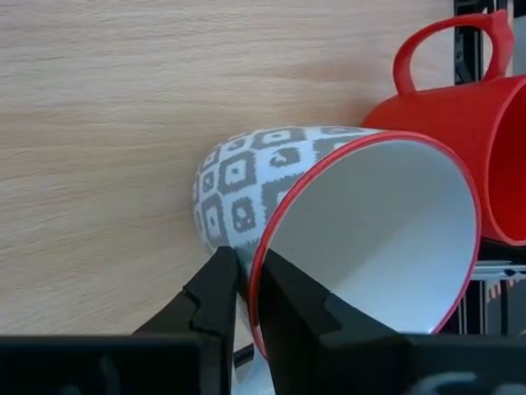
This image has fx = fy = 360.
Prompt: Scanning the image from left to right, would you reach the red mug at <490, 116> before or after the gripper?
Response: After.

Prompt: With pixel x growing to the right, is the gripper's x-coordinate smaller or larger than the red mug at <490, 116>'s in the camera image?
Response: Smaller.

